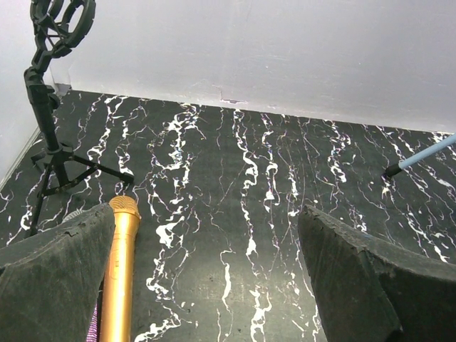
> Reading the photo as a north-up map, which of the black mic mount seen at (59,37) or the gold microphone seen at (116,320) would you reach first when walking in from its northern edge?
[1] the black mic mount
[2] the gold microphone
[1]
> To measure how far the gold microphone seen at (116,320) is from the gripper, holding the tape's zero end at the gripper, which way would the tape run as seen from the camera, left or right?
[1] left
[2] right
[1]
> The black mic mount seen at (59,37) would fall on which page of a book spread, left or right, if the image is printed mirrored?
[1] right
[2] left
[1]
